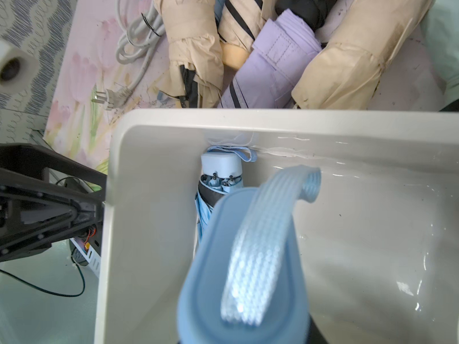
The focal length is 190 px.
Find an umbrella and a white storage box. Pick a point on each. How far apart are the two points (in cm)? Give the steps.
Umbrella: pixel (340, 79), depth ~ 16.4 cm
White storage box: pixel (411, 231), depth ~ 19.6 cm
Offset in the image plane ~ 15.7 cm
Depth offset = 19.6 - 16.4 = 3.2 cm
Straight-line distance = sqrt(offset in the image plane**2 + depth offset**2) = sqrt(15.7**2 + 3.2**2) = 16.0 cm
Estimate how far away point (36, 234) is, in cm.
12.2
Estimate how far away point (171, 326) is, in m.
0.200
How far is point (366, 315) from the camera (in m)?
0.210
